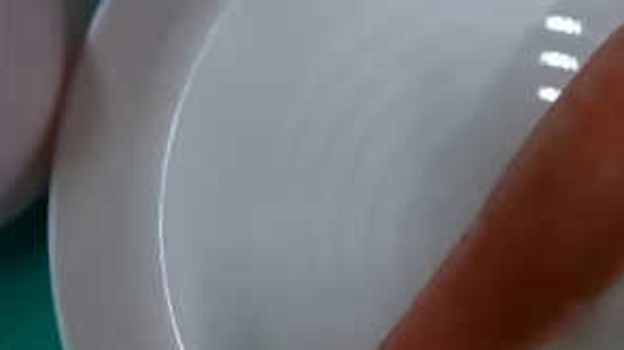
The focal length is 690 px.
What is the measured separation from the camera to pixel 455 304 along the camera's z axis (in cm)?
12.7

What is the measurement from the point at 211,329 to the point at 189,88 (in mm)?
53

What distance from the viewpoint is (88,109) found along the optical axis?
151 millimetres

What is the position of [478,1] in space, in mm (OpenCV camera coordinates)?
(34, -36, 138)

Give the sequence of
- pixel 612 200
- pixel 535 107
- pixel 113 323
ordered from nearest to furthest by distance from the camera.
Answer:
pixel 612 200, pixel 535 107, pixel 113 323

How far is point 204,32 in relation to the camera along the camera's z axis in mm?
150

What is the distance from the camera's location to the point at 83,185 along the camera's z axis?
0.502 ft

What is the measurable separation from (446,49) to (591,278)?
0.055 meters

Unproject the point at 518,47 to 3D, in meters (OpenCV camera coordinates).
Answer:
(0.042, -0.026, 0.135)

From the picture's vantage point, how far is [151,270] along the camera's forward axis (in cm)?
15.9

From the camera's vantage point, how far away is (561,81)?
13.3cm

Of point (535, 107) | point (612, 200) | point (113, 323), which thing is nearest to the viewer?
point (612, 200)

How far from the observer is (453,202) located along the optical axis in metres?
0.141

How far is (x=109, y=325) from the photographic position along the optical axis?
0.157 metres

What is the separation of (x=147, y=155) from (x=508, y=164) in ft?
0.253

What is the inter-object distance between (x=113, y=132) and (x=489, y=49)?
0.080 metres

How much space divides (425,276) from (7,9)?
0.092m

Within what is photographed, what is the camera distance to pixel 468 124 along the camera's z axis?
0.140 m

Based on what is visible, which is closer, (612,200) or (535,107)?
(612,200)

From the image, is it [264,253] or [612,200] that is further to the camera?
[264,253]

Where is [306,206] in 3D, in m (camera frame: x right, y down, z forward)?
(-0.001, 0.007, 0.151)

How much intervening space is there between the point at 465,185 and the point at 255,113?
0.048 meters
